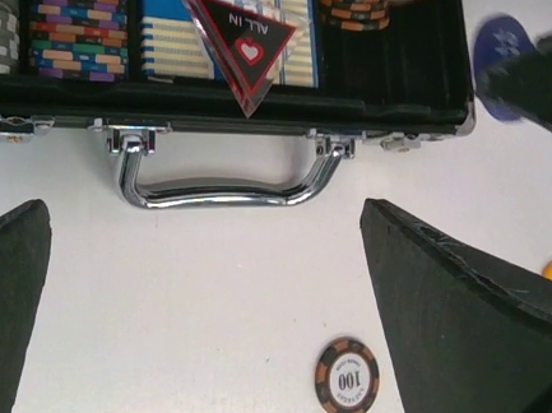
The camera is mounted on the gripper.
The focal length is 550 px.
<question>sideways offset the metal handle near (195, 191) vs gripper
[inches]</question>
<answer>left by 0.2 inches</answer>
